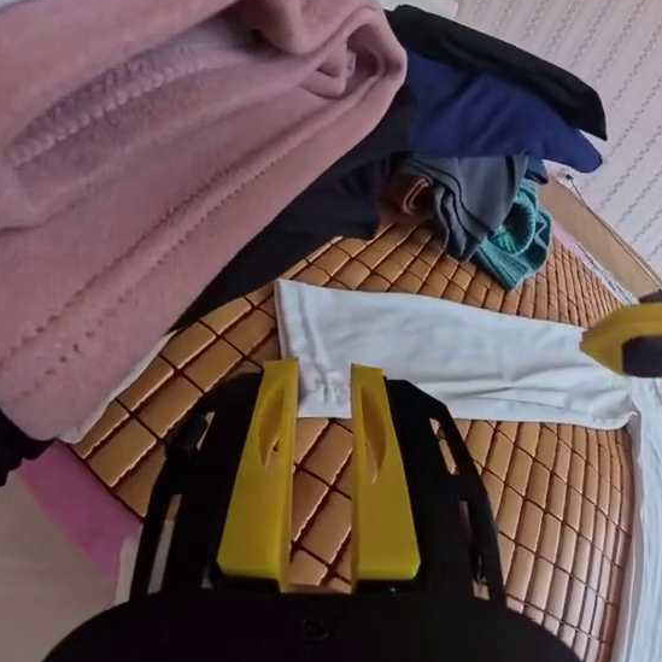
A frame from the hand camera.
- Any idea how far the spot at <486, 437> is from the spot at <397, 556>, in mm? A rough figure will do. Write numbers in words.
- two hundred seventy-four millimetres
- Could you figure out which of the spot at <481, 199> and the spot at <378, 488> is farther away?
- the spot at <481, 199>
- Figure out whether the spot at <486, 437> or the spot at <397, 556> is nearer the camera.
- the spot at <397, 556>
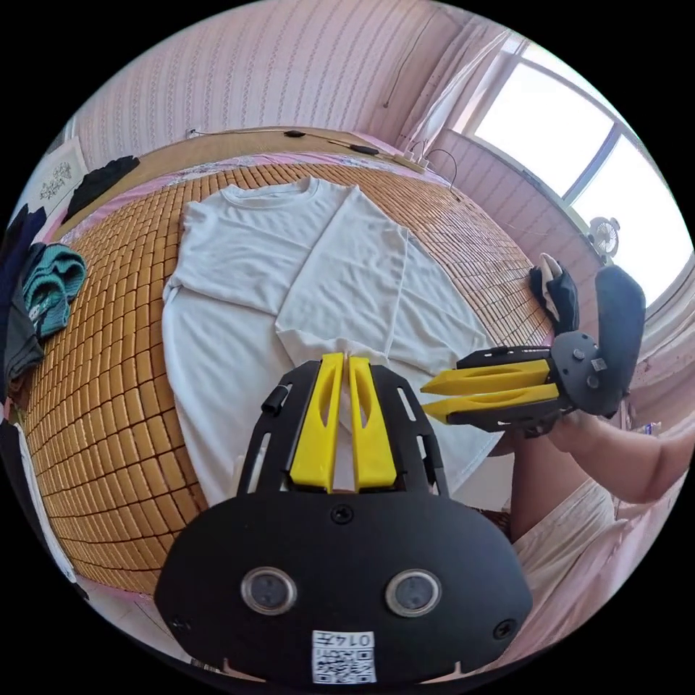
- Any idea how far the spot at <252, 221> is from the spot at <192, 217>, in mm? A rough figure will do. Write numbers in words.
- one hundred thirty-seven millimetres
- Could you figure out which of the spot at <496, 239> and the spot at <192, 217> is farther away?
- the spot at <496, 239>
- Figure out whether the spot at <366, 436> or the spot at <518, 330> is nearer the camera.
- the spot at <366, 436>
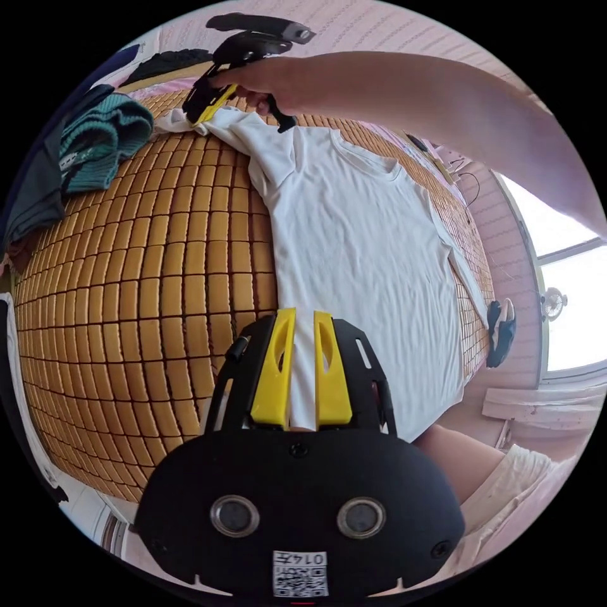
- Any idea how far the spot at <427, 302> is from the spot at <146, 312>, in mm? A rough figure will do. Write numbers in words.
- four hundred seventy-one millimetres
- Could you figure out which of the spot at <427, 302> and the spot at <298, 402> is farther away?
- the spot at <427, 302>
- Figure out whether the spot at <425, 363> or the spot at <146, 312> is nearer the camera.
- the spot at <146, 312>
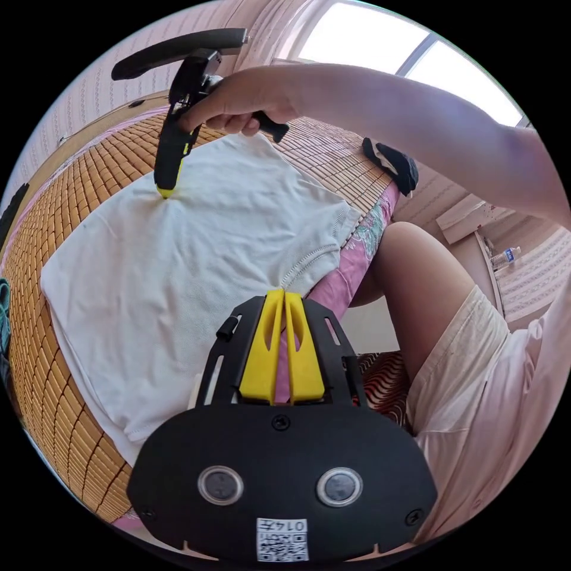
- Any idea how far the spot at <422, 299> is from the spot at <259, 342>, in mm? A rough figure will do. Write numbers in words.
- three hundred sixteen millimetres
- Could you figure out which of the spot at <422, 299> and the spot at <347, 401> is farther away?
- the spot at <422, 299>
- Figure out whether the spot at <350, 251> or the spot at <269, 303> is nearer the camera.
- the spot at <269, 303>
